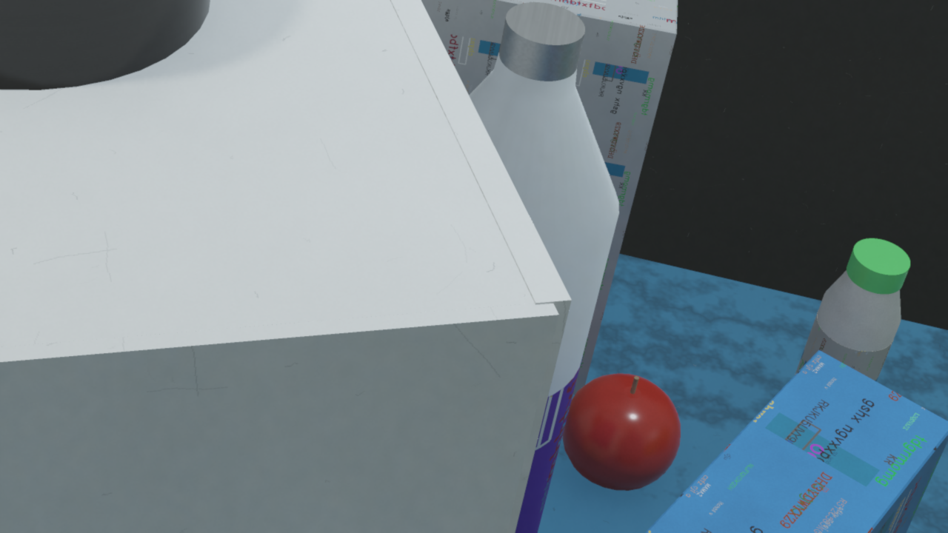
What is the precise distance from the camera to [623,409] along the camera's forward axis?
2.828 feet

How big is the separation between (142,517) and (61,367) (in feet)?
0.151

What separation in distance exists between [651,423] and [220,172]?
527mm

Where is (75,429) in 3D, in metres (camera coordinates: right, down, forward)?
(-0.076, 0.031, 0.326)

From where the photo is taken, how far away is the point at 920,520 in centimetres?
91.0

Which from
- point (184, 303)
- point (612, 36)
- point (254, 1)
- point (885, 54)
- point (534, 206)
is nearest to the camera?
point (184, 303)

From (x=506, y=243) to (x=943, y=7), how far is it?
96.9 centimetres

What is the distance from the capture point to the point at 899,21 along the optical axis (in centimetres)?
126.4

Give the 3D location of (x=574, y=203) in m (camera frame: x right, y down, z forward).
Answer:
(0.038, -0.024, 0.657)

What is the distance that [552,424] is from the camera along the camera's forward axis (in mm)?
730

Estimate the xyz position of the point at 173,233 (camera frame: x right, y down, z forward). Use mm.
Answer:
(-61, -7, 346)

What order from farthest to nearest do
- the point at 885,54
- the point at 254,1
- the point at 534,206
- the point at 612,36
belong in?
the point at 885,54 → the point at 612,36 → the point at 534,206 → the point at 254,1

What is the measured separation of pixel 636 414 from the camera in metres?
0.861

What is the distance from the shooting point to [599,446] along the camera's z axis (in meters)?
0.860

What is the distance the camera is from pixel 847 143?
1.333 metres

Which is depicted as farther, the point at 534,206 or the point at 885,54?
the point at 885,54

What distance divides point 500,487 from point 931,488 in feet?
2.006

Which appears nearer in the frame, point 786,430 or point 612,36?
point 786,430

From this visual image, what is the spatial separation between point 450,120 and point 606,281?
1.673 ft

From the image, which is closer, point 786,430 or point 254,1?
point 254,1

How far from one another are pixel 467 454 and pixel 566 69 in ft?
0.979

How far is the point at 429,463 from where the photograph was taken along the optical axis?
0.362m

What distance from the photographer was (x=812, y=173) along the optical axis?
4.447 feet
